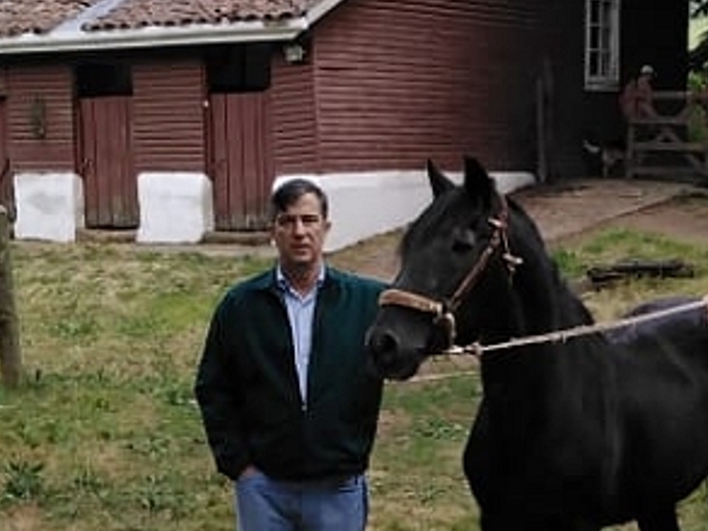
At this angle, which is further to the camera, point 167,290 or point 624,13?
point 624,13

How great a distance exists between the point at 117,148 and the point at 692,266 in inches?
379

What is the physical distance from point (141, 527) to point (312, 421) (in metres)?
3.28

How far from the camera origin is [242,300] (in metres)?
4.49

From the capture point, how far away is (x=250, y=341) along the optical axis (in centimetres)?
445

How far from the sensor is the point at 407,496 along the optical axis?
8047mm

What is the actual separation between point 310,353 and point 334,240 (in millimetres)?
14862

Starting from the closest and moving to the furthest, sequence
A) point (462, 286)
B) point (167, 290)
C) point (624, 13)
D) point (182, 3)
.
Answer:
point (462, 286) → point (167, 290) → point (182, 3) → point (624, 13)

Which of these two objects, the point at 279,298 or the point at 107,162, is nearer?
the point at 279,298

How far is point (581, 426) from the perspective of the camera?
4507 mm

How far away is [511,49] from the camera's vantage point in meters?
22.4

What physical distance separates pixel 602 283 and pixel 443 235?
10.2 metres

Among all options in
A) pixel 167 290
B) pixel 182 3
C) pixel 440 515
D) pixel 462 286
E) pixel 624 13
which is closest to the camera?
pixel 462 286

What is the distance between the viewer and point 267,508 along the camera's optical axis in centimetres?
448

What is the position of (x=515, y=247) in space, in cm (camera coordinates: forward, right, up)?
(440, 48, 5)

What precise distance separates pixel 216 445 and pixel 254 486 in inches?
6.8

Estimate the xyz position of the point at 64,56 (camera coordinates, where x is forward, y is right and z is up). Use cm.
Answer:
(2134, -406, 292)

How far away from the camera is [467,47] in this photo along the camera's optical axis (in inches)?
850

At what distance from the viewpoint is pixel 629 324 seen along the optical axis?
16.5 ft

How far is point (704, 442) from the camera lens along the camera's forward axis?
5.13 m

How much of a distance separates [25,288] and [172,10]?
174 inches

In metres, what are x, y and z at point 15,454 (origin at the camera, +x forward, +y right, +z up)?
(8.91, -2.01, -1.13)
